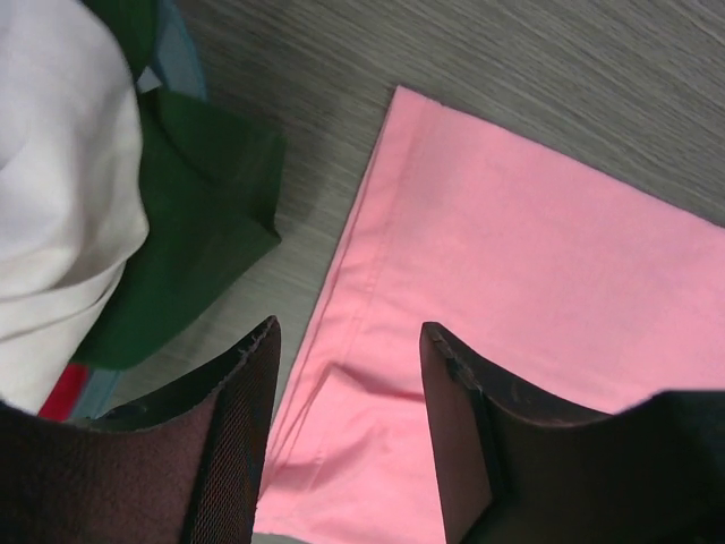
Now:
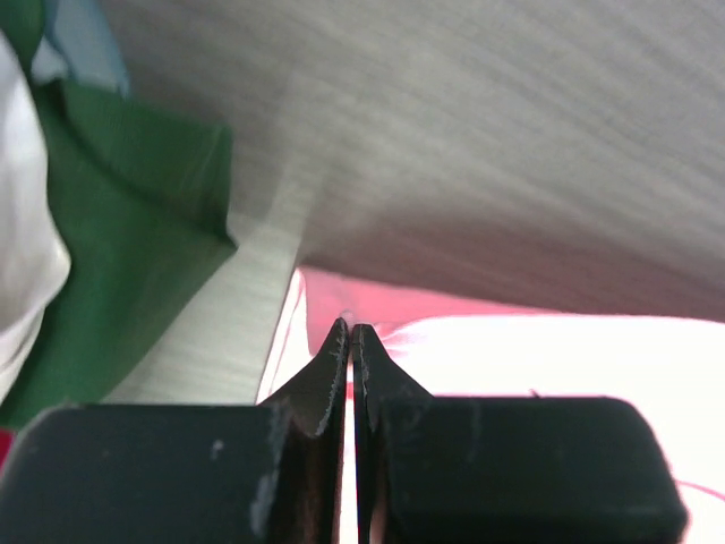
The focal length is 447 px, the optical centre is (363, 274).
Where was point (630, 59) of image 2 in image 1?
[649, 96]
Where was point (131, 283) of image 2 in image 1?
[191, 251]
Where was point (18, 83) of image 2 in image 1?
[129, 90]
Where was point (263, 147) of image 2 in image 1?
[310, 159]
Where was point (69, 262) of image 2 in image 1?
[148, 228]
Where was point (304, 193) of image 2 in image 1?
[342, 200]
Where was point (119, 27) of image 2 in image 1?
[204, 57]
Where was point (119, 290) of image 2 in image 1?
[181, 255]
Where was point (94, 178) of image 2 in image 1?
[173, 163]
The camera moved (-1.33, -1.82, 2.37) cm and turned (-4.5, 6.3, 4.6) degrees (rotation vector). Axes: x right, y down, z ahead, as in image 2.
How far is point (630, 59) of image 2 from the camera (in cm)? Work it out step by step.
Same point in image 1: (649, 96)
Lens distortion: small
Corrected for the turn = (649, 96) rotated by (4.5, -6.3, -4.6) degrees = (577, 46)
Parallax in x = 577 - 630 = -53 px
Pixels from centre = 577 - 363 = 214 px
Depth = (focal length * move right - pixels from centre * move ahead) / parallax = (447 * (-1.33) - 214 * 2.37) / (-53) = (-594.51 - 507.18) / (-53) = -1101.69 / (-53) = 20.8 cm
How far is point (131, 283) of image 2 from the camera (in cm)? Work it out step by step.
Same point in image 1: (191, 251)
Lens distortion: small
Corrected for the turn = (191, 251) rotated by (4.5, -6.3, -4.6) degrees = (128, 230)
Parallax in y = 230 - 283 = -53 px
Pixels from centre = 230 - 274 = -44 px
Depth = (focal length * move down - pixels from centre * move ahead) / parallax = (447 * (-1.82) - (-44) * 2.37) / (-53) = (-813.54 - (-104.28)) / (-53) = -709.26 / (-53) = 13.4 cm
